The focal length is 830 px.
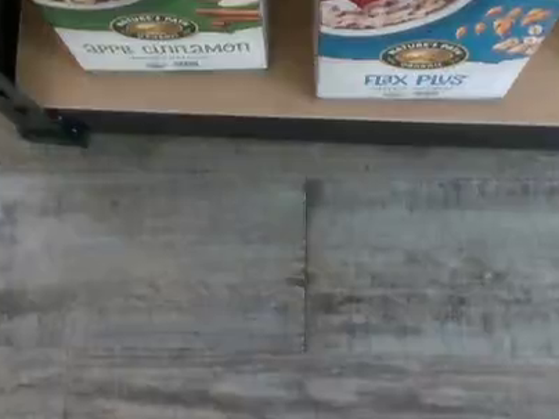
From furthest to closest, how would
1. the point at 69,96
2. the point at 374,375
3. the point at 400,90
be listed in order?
the point at 374,375
the point at 69,96
the point at 400,90

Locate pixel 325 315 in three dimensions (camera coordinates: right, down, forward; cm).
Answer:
(3.5, 8.0, 62.3)

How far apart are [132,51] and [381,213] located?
0.733 ft

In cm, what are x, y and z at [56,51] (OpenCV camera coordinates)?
(-15.3, -10.8, 58.1)

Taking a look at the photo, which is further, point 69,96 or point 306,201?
point 306,201

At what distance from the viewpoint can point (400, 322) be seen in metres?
0.620

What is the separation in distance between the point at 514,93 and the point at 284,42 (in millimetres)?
159

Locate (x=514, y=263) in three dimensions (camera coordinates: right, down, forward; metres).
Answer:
(0.176, 0.040, 0.623)

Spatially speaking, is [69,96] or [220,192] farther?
[220,192]

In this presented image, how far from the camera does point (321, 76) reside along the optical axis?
52.1cm

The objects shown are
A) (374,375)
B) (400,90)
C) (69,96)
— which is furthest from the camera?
(374,375)

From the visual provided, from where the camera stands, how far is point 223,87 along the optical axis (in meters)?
0.572

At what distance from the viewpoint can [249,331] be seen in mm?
624

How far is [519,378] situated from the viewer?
0.610m

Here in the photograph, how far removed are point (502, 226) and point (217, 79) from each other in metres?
0.240

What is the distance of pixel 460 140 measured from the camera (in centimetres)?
61.8

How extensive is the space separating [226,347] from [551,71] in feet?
0.996

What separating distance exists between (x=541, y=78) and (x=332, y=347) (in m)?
0.242

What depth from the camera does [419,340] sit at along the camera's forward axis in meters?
0.617

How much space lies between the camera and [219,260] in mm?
634

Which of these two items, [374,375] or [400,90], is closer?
[400,90]

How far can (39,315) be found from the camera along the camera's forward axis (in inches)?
24.99
